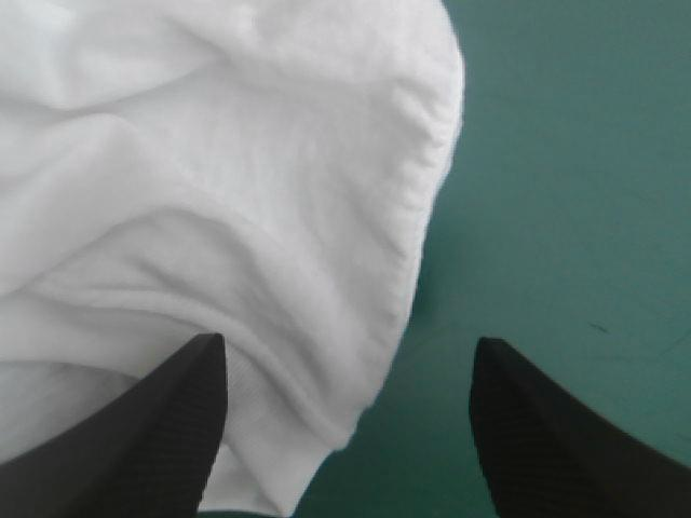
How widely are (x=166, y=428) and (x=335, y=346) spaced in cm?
5.5

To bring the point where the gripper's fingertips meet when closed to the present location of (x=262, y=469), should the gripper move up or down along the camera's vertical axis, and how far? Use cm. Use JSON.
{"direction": "down", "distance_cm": 3.0}

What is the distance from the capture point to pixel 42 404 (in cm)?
13.6

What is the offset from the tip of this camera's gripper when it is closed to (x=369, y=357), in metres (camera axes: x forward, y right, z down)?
(0.014, 0.005, -0.001)

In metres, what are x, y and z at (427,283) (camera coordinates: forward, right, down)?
(0.146, 0.023, 0.014)

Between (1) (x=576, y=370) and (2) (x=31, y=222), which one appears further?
(1) (x=576, y=370)

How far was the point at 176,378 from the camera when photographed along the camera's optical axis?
0.315 feet

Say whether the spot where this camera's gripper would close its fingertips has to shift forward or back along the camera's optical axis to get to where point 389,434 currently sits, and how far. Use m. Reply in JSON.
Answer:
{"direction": "forward", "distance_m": 0.032}

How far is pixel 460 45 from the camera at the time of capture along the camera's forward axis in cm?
13.4

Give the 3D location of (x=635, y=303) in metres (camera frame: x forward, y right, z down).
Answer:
(0.154, 0.083, 0.020)

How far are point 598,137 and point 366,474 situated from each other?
0.375ft

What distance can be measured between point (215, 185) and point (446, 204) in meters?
0.060

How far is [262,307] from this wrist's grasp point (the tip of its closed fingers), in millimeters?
28

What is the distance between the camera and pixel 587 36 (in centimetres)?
13.7

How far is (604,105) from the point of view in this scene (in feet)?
0.464

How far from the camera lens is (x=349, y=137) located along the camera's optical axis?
0.127m

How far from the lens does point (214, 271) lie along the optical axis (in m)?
0.129

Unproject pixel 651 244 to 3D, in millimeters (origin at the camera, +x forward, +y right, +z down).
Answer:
(151, 86, 3)

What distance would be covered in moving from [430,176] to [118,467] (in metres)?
0.088

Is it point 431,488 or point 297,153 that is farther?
point 431,488

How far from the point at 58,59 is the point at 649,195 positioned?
151 mm

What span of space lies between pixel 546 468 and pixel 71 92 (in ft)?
0.389

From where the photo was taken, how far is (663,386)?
0.161 meters

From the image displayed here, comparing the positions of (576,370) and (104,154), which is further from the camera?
(576,370)

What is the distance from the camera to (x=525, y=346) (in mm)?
154
